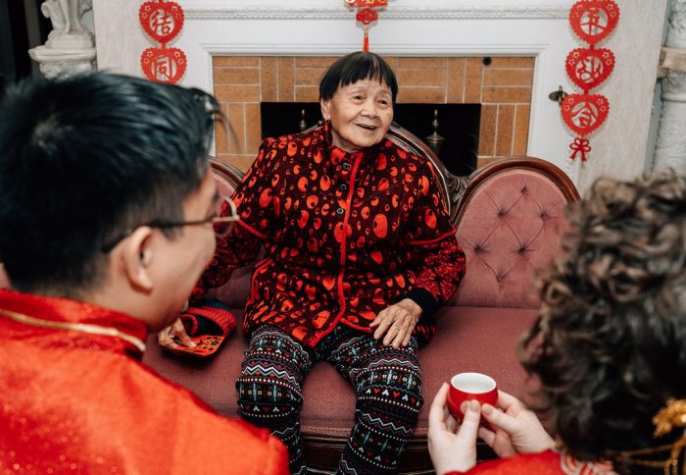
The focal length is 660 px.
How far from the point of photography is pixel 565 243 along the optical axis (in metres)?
0.78

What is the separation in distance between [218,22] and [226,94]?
390 millimetres

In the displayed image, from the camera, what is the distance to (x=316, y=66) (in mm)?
3609

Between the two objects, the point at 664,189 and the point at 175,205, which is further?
the point at 175,205

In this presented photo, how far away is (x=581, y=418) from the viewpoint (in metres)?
0.75

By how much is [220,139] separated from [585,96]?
6.59 ft

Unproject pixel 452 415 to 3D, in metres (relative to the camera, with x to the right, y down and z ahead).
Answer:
(0.21, 0.34, 1.25)

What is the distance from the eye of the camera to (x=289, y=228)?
1.84m

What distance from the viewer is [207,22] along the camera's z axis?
3.52 meters

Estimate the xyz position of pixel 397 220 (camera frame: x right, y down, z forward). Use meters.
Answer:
(0.15, -0.05, 1.82)

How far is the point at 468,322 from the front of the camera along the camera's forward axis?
6.70ft

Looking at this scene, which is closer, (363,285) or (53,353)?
(53,353)

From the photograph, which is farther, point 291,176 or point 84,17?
point 84,17

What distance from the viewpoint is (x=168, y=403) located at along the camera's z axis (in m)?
0.81

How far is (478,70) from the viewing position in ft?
11.8

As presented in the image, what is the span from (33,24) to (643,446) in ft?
16.2

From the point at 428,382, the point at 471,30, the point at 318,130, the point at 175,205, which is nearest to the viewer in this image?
the point at 175,205

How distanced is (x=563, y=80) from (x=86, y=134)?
10.5ft

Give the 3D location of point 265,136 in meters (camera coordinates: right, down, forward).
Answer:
(-0.46, -0.59, 3.87)

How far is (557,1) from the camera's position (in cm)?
341

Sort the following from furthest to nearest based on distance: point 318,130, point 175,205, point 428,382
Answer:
point 318,130
point 428,382
point 175,205

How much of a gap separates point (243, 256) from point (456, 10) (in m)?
2.15
